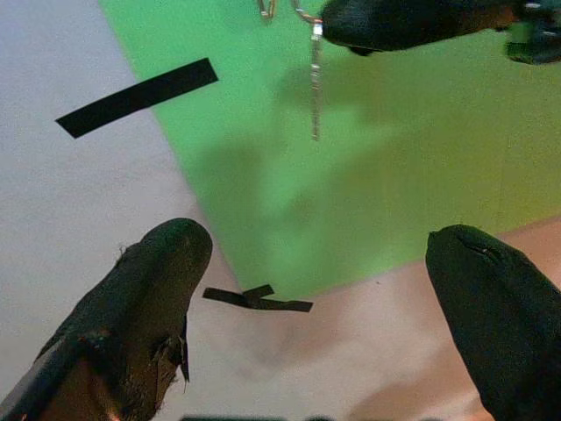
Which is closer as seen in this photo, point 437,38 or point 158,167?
point 437,38

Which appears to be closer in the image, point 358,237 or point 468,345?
point 468,345

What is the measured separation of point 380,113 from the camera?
11.51 inches

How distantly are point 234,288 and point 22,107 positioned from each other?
235 millimetres

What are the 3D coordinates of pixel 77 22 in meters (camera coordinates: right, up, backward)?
(-0.130, 0.119, -0.224)

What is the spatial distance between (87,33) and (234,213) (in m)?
0.170

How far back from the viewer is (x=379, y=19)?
121 mm

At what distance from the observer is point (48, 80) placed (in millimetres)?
238

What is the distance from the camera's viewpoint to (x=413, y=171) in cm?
33.1

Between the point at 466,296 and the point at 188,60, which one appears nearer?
the point at 466,296

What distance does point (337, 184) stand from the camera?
1.062 feet

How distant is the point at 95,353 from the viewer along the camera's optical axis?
5.7 cm

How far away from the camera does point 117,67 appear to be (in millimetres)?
242

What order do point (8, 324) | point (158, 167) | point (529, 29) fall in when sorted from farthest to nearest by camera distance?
point (8, 324), point (158, 167), point (529, 29)

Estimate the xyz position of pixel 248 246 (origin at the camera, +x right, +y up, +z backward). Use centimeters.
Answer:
(-3.4, -3.4, -34.2)

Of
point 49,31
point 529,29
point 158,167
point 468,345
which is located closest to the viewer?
point 468,345

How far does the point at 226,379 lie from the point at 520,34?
449 mm

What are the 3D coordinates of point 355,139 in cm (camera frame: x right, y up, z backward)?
(6.0, 6.0, -30.2)

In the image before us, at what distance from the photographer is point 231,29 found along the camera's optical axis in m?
0.241

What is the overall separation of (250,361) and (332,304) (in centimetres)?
12.7

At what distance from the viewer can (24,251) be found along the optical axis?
30.2 cm

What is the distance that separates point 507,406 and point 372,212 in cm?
28.8

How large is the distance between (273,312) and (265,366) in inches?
3.73
